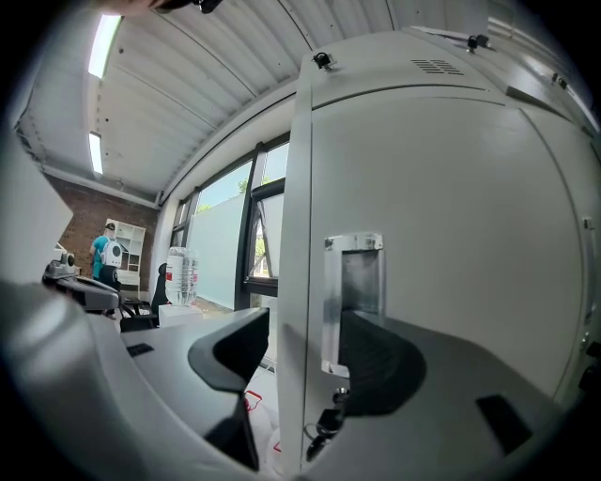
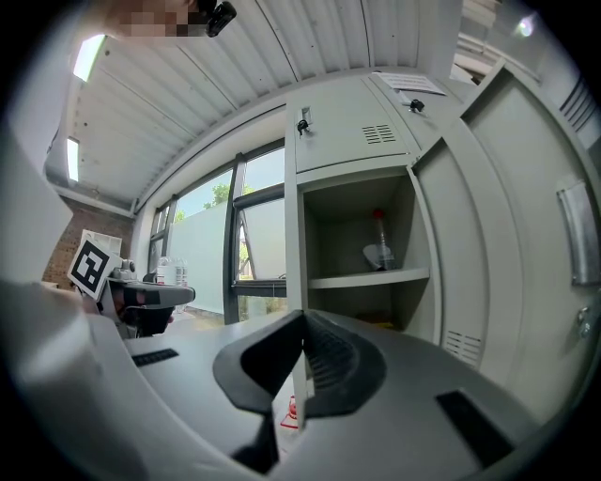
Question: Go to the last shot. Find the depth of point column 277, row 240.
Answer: about 123.8 centimetres

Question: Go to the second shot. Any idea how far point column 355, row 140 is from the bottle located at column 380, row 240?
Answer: about 36.6 centimetres

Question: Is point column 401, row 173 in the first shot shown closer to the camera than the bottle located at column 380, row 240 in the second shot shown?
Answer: yep

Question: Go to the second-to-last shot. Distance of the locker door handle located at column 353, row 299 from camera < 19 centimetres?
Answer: yep

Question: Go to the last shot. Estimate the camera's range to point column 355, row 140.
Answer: about 27.7 centimetres

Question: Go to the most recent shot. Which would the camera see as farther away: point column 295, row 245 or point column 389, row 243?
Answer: point column 389, row 243

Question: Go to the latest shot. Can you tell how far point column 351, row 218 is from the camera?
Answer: about 57.6 centimetres

